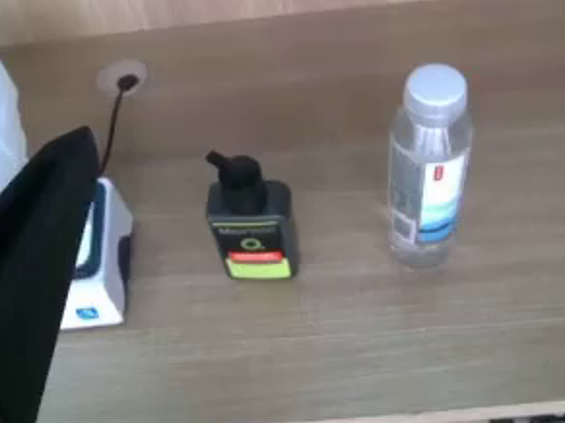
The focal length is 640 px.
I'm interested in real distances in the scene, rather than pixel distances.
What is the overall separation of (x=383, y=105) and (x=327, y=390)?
29.3cm

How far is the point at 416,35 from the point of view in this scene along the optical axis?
2.253ft

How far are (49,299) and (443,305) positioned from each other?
0.47 metres

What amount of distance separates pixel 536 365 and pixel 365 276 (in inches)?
5.95

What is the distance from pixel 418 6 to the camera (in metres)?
0.71

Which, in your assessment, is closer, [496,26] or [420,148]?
[420,148]

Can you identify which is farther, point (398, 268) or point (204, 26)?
point (204, 26)

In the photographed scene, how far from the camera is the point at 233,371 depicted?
1.702ft

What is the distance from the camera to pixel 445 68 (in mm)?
407

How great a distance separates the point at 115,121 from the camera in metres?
0.68

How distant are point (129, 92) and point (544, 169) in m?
0.44

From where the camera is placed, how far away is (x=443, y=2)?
709mm

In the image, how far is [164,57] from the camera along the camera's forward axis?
71.8 centimetres

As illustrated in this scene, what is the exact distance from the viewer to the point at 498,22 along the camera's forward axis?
686 mm

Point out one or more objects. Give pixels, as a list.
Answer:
- water bottle [426,165]

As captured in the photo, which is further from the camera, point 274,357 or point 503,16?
point 503,16

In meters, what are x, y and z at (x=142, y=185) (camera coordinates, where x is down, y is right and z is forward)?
(-0.027, -0.139, 0.627)

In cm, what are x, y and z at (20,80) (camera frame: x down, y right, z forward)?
(-15.2, -30.3, 72.2)
